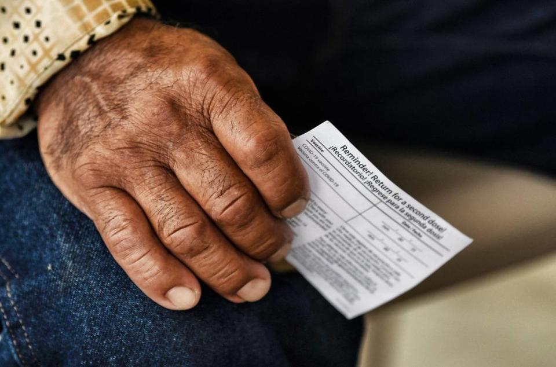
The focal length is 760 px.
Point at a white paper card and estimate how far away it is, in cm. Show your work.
Position in the image: (363, 228)
Edge pixels: (297, 138), (406, 289)
Span in the image = √((406 - 297)² + (289 - 138)²) = 186 px
Physical span ≈ 9.9 cm
Depth = focal length · physical span / span in the image = 760 · 9.9 / 186 = 40.5 cm
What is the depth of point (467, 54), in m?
0.556
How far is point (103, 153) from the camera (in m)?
0.418
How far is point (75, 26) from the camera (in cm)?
44.1
